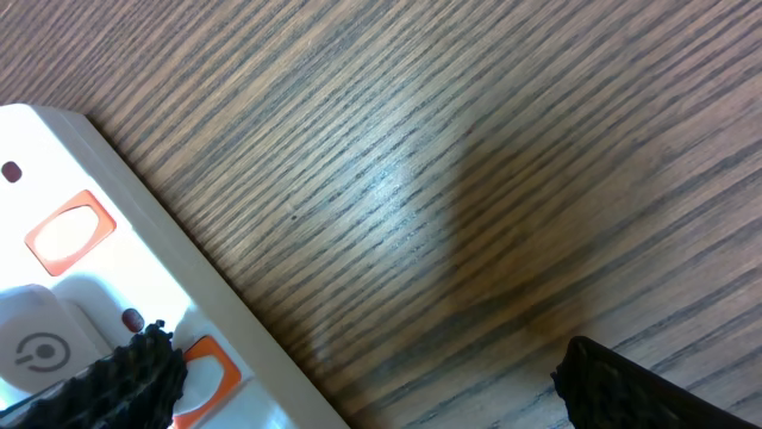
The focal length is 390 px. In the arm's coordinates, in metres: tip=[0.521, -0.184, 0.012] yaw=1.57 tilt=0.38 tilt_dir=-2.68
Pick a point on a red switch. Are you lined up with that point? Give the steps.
Red switch: at (66, 232)
Going straight down, the gripper lands at: (389, 324)
Error right in the picture ≈ -0.089 m
Error up in the picture ≈ 0.027 m
Picture right, in the arm's axes = (cos(yaw), sin(yaw)) = (cos(1.57), sin(1.57)) = (0.001, 1.000)
Picture up, in the arm's axes = (-sin(yaw), cos(yaw)) = (-1.000, 0.001)
Move = error right × picture right + error up × picture up = -0.089 × (0.001, 1.000) + 0.027 × (-1.000, 0.001) = (-0.027, -0.089) m
New position = tip + move = (0.521, -0.184) + (-0.027, -0.089) = (0.494, -0.273) m
Distance to move = √((-0.027)² + (-0.089)²) = 0.093 m
Lined up (within 0.02 m)? 0.093 ≥ 0.02, so no
